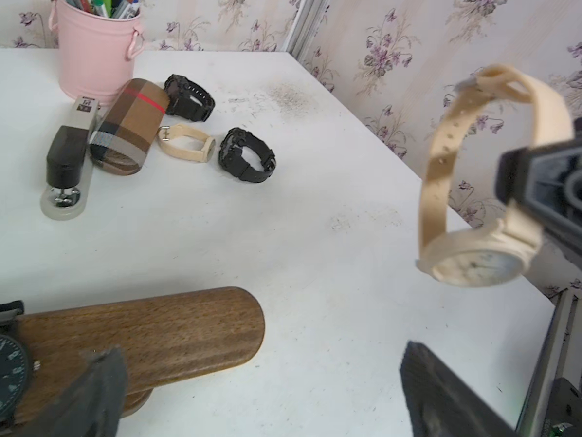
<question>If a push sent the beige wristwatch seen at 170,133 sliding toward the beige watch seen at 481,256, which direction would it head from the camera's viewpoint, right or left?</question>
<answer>Right.</answer>
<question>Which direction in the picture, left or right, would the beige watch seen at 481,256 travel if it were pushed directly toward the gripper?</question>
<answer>Left.</answer>
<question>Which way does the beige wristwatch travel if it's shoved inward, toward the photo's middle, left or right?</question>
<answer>Right.</answer>
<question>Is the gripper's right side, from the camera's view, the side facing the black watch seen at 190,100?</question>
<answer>No.</answer>
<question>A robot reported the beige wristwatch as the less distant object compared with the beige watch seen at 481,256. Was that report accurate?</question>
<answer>No.</answer>
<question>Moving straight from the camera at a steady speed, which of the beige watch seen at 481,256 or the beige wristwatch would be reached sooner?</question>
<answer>The beige watch.</answer>
